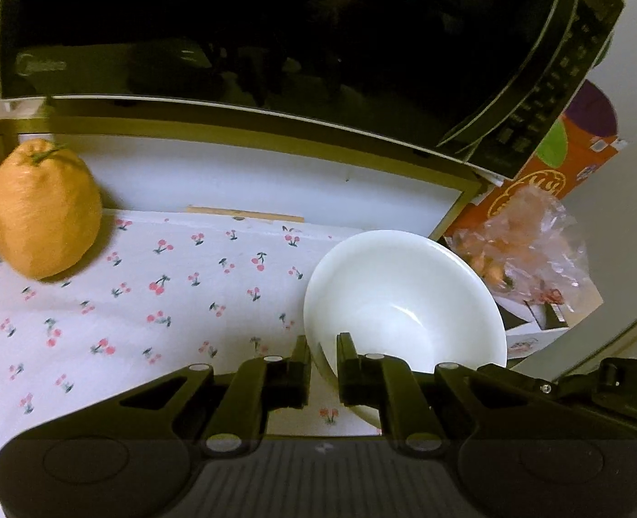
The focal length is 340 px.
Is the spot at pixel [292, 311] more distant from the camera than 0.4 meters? no
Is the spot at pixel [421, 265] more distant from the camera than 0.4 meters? no
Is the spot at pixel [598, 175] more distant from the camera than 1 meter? no
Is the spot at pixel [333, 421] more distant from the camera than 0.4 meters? no
